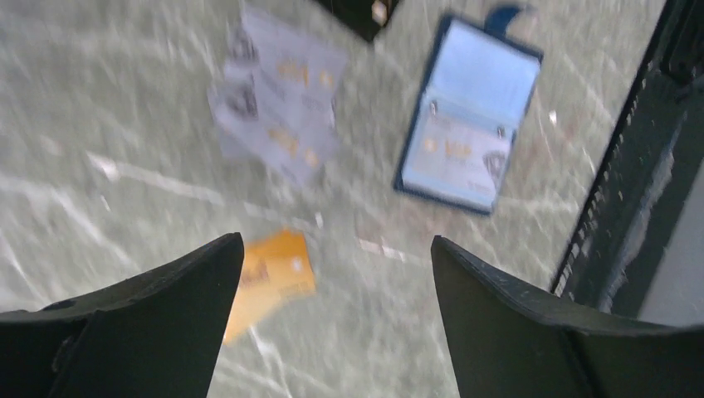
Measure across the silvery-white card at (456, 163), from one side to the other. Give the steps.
Real size ≈ 6.3 cm
Edges: (447, 194), (469, 125)
Apparent size = √((469 - 447)² + (194 - 125)²) = 72 px
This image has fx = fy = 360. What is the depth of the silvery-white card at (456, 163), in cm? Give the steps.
Distance from the camera = focal length · real size / apparent size = 360 · 6.3 / 72 = 31.5 cm
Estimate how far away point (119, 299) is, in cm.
7.9
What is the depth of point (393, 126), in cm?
30.8
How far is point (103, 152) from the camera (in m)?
0.26
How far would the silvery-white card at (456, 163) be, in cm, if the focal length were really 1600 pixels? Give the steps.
Distance from the camera = focal length · real size / apparent size = 1600 · 6.3 / 72 = 140.0 cm
